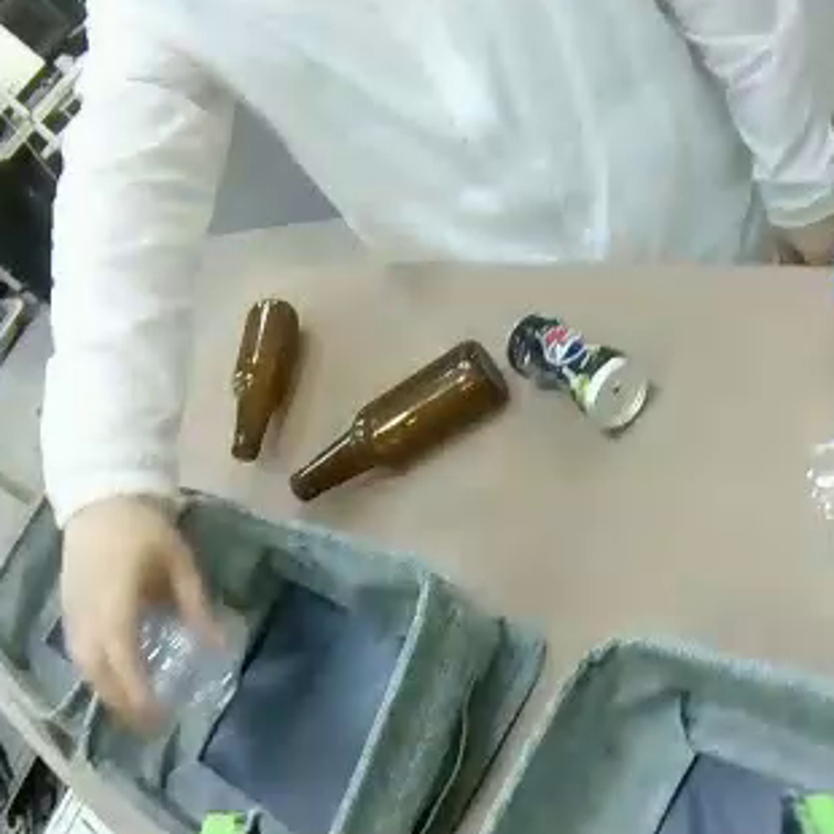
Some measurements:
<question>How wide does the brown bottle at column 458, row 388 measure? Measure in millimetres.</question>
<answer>Width-wise, the brown bottle at column 458, row 388 comes in at 55 millimetres.</answer>
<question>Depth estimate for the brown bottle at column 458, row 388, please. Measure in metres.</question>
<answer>The brown bottle at column 458, row 388 sits 0.724 metres from the camera.</answer>
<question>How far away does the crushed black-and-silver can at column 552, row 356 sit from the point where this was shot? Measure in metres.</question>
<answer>The camera sees the crushed black-and-silver can at column 552, row 356 at a depth of 0.671 metres.</answer>
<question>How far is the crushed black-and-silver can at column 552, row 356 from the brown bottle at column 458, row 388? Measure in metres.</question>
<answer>Measured in 3D, the distance from the crushed black-and-silver can at column 552, row 356 to the brown bottle at column 458, row 388 is 0.088 metres.</answer>
